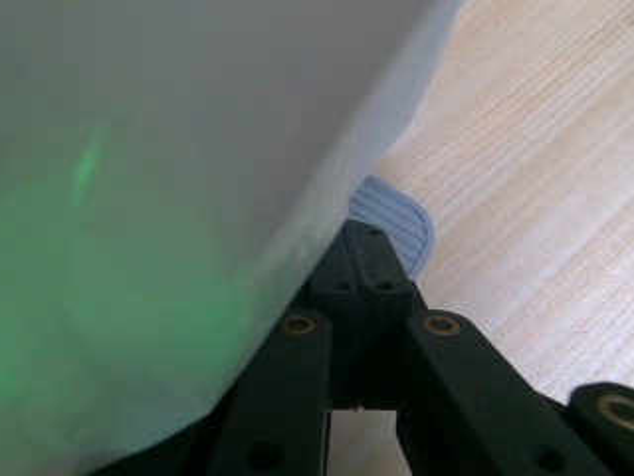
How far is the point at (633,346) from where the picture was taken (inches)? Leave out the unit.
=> 4.4
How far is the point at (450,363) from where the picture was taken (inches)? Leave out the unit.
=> 2.4
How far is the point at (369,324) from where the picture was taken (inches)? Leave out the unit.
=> 3.0
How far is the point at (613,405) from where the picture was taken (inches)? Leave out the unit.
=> 2.2
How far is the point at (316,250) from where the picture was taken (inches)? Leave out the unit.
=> 3.8
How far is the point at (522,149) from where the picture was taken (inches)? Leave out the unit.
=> 5.4
